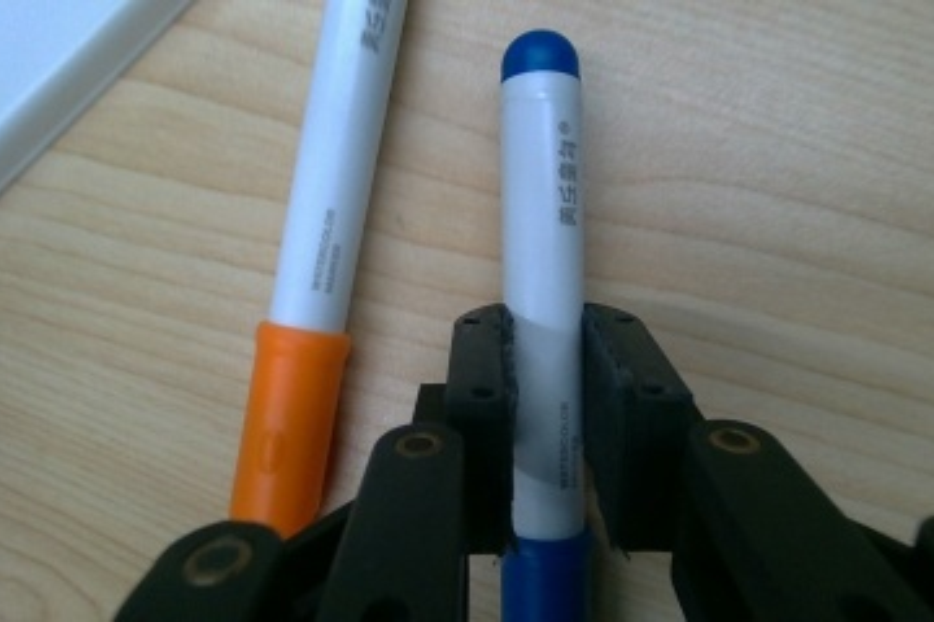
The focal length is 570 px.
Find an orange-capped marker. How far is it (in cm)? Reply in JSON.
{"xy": [325, 195], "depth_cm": 10.3}
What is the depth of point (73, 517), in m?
0.123
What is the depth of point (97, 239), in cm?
12.3
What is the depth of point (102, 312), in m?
0.122
